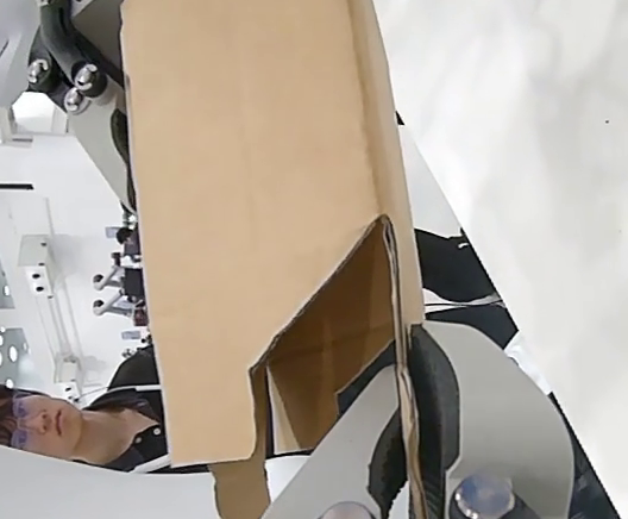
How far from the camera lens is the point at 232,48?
0.134m

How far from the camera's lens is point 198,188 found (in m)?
0.136

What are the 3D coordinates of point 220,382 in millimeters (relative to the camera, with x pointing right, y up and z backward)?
(-21, -28, -126)

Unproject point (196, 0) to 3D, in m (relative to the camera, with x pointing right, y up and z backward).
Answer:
(-0.027, 0.058, -0.146)

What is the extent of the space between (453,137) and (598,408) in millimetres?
232

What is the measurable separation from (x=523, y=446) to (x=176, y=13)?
127mm

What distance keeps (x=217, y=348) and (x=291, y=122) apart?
50mm

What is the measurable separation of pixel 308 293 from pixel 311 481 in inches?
1.34

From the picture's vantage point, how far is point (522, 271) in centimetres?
34.0

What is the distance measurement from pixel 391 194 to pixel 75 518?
1.298 ft

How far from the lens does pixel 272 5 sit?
12.6 cm

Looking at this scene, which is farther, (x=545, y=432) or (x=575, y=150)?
(x=575, y=150)

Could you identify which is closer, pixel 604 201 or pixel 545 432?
pixel 545 432

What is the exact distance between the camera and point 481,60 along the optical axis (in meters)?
0.392

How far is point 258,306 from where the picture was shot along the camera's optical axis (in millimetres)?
119

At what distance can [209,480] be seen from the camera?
456 millimetres

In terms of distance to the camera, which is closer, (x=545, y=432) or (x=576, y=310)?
(x=545, y=432)

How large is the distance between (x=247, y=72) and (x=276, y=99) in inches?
0.47

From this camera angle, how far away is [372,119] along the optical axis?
0.349 ft

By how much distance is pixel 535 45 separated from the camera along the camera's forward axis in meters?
0.333

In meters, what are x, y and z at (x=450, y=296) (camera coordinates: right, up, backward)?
(0.239, -0.081, -1.038)
